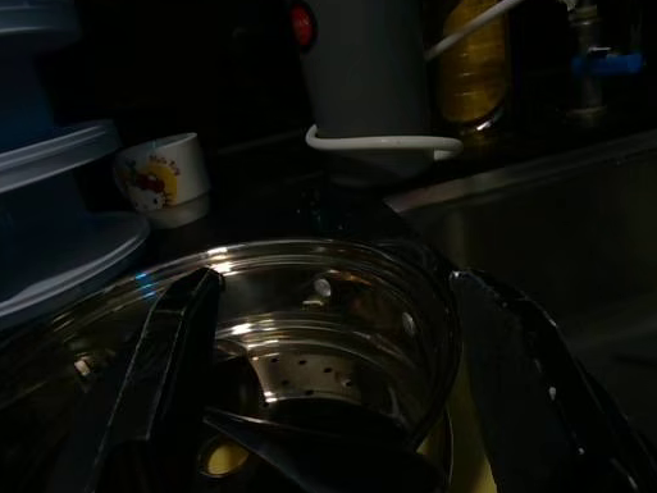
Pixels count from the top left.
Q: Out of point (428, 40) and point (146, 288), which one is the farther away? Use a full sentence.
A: Of the pair point (428, 40) and point (146, 288), the one farther out is point (428, 40).
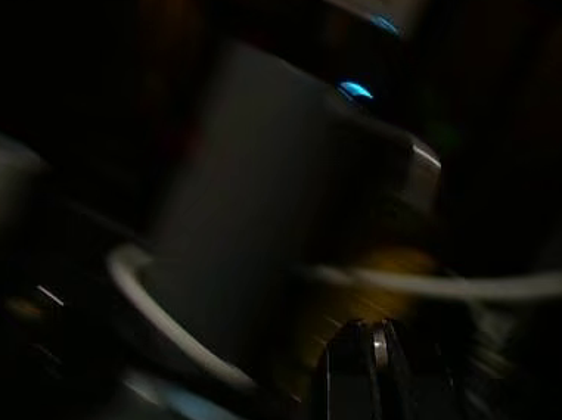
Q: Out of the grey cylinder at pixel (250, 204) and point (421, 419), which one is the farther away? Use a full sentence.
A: Of the pair the grey cylinder at pixel (250, 204) and point (421, 419), the one farther out is the grey cylinder at pixel (250, 204).
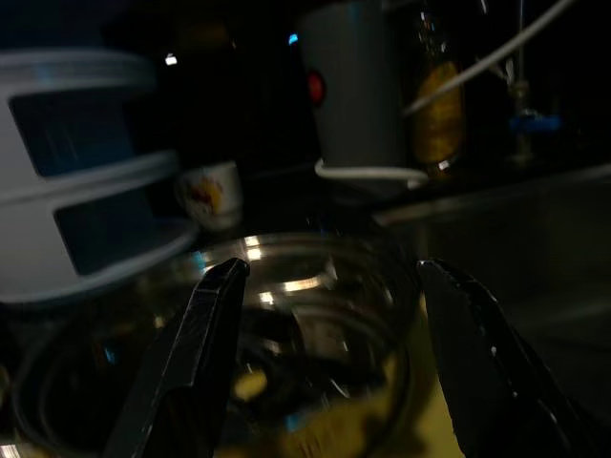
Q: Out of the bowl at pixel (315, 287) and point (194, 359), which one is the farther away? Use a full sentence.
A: Of the pair the bowl at pixel (315, 287) and point (194, 359), the one farther out is the bowl at pixel (315, 287).
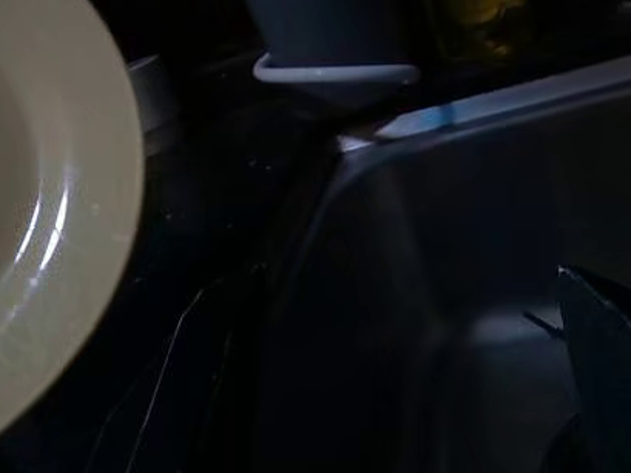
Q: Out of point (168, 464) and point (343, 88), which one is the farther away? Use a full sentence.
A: Of the pair point (168, 464) and point (343, 88), the one farther out is point (343, 88).
